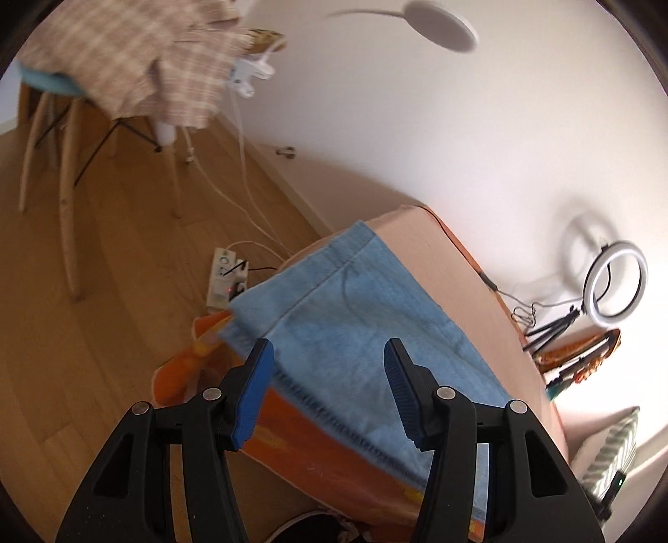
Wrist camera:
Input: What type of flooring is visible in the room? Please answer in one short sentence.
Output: The room has a wood-look floor.
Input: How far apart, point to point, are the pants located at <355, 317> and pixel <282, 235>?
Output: 58.4 cm
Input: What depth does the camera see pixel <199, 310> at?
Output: 48.0 cm
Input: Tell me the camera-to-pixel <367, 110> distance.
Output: 63.1 cm
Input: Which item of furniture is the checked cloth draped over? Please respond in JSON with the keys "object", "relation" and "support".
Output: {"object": "checked cloth", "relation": "on", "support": "chair"}
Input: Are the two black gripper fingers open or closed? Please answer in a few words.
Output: They are open.
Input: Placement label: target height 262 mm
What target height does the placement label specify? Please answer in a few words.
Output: 262 mm
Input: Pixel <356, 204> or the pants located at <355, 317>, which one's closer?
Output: The pants located at <355, 317>
